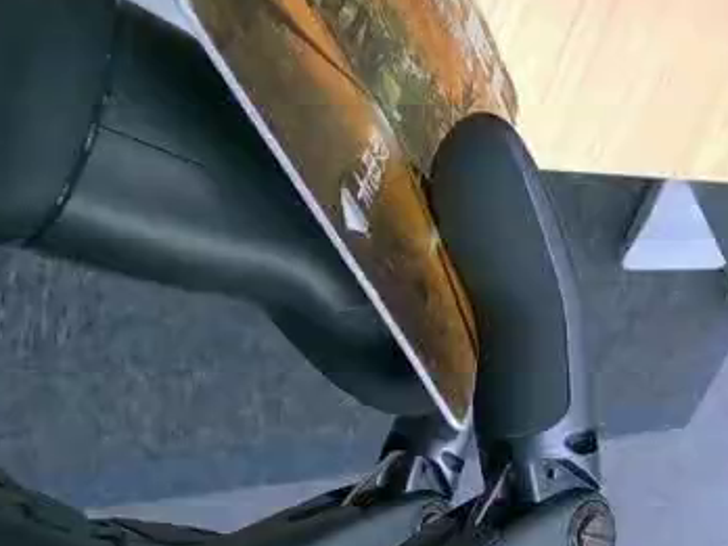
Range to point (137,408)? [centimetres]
The camera is 153.4 centimetres from point (137,408).

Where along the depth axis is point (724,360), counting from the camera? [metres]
Its depth is about 2.122 metres.

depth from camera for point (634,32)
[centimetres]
Close to 34.4 centimetres.

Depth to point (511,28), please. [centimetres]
32.3 centimetres.

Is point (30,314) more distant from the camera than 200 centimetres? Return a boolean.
false

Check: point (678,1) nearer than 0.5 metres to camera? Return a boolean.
true

